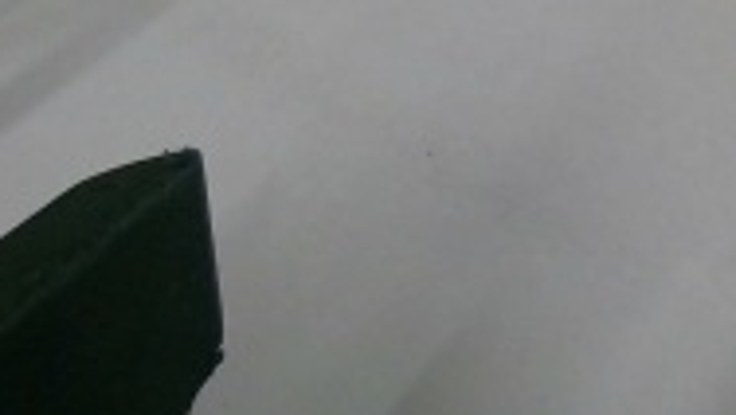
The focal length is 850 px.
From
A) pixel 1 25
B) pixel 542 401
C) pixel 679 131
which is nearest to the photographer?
pixel 542 401

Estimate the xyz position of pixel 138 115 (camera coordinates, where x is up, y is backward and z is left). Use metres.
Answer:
(0.017, -0.163, 0.040)

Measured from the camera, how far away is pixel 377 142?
0.154m

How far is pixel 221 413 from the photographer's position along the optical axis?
0.433ft

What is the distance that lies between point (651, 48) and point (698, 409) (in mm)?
72

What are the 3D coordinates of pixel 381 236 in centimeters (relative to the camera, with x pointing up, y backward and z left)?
(-0.5, -14.4, -0.3)

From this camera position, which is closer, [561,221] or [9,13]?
[561,221]

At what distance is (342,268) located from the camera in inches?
5.59

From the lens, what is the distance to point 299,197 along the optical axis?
0.150m

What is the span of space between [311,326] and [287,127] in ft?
0.128

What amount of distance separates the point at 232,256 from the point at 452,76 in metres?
0.051

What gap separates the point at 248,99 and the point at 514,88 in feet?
0.160

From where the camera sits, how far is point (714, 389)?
12.3 centimetres

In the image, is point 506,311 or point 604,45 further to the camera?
point 604,45

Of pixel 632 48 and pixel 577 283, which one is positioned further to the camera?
pixel 632 48

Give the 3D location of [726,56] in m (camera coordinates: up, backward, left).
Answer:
(0.029, -0.156, -0.070)

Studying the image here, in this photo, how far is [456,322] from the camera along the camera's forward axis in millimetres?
134

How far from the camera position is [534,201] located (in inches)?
5.67

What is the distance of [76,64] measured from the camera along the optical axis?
0.171 metres

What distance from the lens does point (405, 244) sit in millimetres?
143

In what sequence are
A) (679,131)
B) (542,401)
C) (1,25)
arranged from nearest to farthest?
(542,401) < (679,131) < (1,25)

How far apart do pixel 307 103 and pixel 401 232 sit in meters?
0.033
